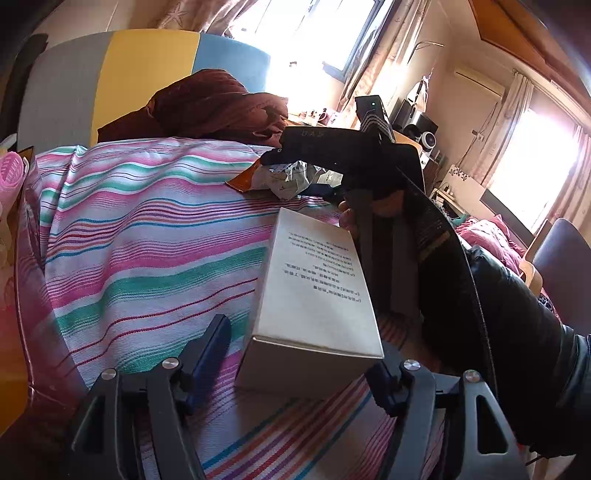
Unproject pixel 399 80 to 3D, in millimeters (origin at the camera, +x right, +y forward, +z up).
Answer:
(858, 1222, 1405)

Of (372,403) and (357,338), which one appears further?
(372,403)

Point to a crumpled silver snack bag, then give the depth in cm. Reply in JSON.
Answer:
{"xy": [284, 177], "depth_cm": 23.4}

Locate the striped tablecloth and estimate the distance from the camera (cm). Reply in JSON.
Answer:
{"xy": [148, 236], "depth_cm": 13.6}

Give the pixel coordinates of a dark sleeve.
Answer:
[517, 314]

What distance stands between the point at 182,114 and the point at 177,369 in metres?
0.440

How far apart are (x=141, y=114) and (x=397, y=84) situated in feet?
6.045

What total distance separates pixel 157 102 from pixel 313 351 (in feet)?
1.677

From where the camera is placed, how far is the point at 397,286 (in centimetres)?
15.4

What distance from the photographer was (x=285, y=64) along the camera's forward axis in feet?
2.949

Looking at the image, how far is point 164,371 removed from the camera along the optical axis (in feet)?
0.216

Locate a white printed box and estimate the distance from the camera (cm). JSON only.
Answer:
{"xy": [314, 288], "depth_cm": 9.1}

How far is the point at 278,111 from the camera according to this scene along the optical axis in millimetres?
395

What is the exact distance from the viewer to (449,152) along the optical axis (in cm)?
211.7

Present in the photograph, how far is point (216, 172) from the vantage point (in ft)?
0.891

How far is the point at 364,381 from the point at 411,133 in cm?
272.2

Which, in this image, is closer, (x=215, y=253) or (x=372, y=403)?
(x=372, y=403)

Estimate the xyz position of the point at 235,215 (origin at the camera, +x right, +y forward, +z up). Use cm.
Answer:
(-5.3, 21.1, 4.1)

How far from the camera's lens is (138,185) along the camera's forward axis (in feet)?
0.619

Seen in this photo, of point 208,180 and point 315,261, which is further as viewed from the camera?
point 208,180

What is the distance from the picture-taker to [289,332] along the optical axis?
7.1 cm
